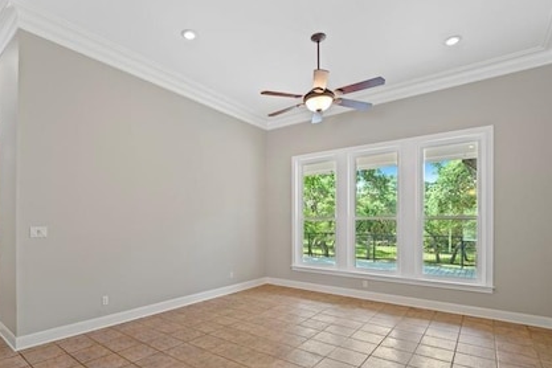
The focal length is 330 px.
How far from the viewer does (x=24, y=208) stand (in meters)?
2.93

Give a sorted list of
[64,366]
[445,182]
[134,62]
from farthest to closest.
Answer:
[445,182], [134,62], [64,366]

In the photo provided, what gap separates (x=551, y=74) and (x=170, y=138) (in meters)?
4.78

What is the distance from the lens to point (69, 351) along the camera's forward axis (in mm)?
2797

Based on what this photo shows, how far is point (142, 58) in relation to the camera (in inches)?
164

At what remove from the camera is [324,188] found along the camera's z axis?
621 cm

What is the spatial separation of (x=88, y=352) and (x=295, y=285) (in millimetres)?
3994

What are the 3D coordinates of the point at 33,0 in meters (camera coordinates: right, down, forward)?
(-2.33, -1.75, 3.02)

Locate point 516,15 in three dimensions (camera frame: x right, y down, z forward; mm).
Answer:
(2355, -1658, 3924)

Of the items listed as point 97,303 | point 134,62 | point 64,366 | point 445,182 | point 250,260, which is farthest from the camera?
point 250,260

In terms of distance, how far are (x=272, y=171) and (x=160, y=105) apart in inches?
110

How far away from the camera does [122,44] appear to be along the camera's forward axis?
151 inches

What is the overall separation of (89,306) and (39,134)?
1949 mm

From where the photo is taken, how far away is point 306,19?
3670 mm

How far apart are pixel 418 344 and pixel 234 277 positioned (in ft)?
10.2

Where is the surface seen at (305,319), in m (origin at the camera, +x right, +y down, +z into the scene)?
(0.35, 1.77, 4.21)

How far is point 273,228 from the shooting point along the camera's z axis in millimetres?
6566

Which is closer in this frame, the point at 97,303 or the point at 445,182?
the point at 97,303

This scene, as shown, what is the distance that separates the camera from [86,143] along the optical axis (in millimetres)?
3531

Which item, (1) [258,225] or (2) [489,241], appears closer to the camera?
(2) [489,241]

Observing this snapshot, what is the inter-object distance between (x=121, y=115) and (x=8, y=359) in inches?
113

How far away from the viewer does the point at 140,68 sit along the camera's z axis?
13.8 ft

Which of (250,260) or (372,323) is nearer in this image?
(372,323)
